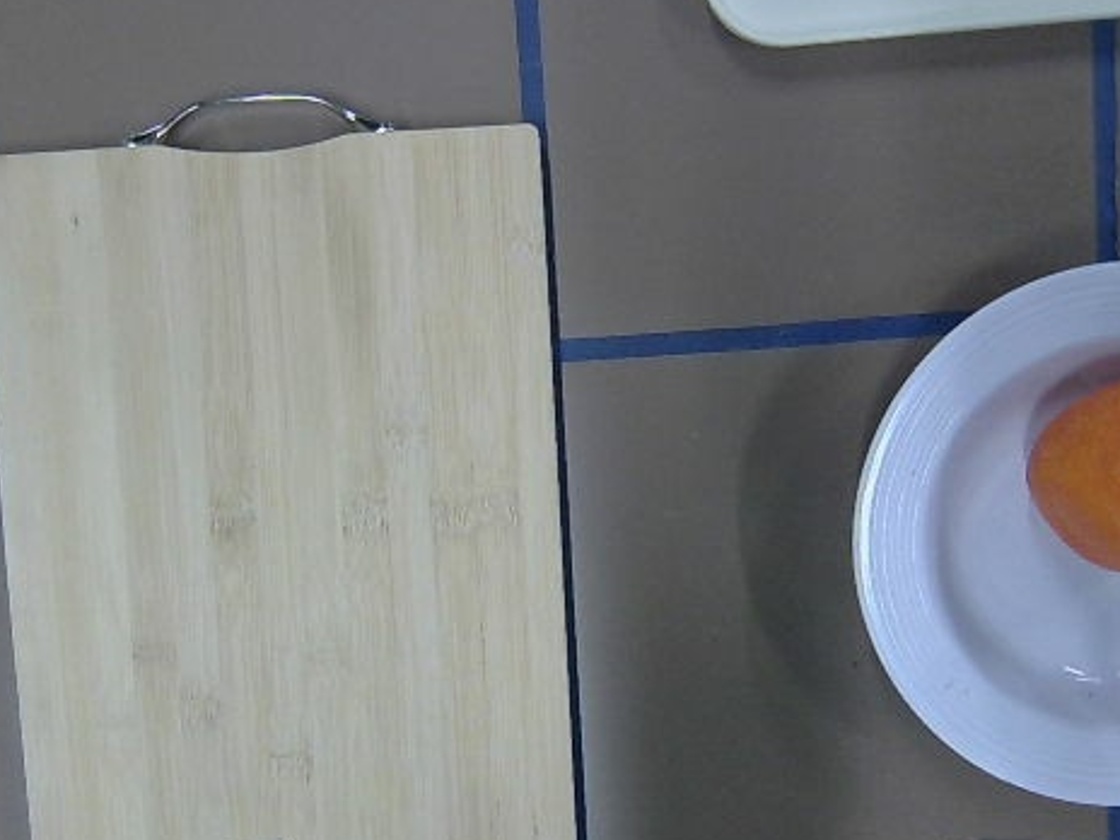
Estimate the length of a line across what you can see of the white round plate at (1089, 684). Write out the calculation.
Real span ≈ 21.8 cm
Edges: (1077, 269), (1077, 800)
Span in pixels = 800 − 269 = 531 px
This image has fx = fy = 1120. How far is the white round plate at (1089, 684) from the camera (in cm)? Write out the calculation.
Distance from the camera = focal length × real span ÷ span in pixels = 1120 × 21.8 ÷ 531 = 46.0 cm
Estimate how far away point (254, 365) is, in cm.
47.8
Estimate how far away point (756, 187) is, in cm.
47.5
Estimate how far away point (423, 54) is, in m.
0.473
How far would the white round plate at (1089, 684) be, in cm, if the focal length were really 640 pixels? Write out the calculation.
Distance from the camera = focal length × real span ÷ span in pixels = 640 × 21.8 ÷ 531 = 26.3 cm
